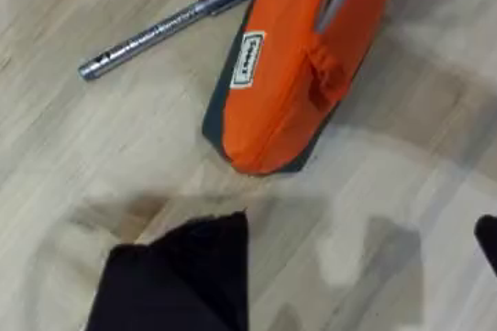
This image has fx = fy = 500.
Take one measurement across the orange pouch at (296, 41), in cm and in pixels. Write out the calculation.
Actual size ~ 8.2 cm
Edges: (243, 19), (358, 67)
Size in pixels = sqrt((358 - 243)**2 + (67 - 19)**2) = 125 px
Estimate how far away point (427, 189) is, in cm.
36.6
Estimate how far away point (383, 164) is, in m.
0.36
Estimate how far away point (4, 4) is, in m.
0.35
